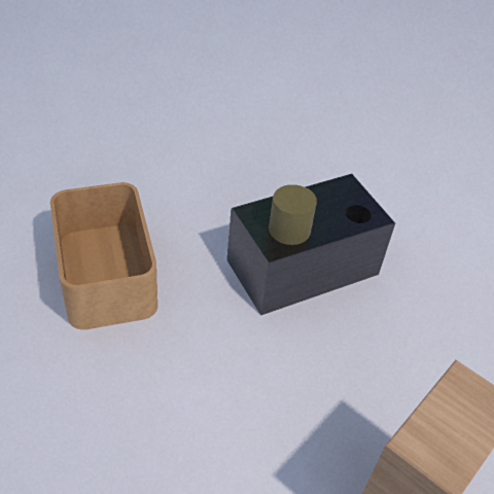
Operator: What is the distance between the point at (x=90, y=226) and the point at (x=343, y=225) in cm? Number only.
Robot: 17
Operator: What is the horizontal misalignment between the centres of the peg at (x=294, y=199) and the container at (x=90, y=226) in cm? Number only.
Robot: 11
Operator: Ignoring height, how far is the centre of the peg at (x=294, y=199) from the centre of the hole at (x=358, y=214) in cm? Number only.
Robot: 4
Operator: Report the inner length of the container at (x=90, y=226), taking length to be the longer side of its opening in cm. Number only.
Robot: 8
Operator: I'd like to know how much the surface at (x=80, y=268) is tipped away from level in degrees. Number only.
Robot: 0
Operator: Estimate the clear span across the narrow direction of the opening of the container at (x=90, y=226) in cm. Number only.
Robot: 5
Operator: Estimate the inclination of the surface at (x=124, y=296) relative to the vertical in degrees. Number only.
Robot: 0
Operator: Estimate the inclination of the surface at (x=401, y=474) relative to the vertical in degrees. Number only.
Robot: 0
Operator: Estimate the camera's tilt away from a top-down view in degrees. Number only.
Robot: 43
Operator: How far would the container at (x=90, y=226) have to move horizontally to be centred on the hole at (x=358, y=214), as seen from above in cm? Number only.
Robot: 15
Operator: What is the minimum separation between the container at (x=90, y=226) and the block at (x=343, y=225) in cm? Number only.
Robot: 5
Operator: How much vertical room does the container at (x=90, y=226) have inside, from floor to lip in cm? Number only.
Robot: 4
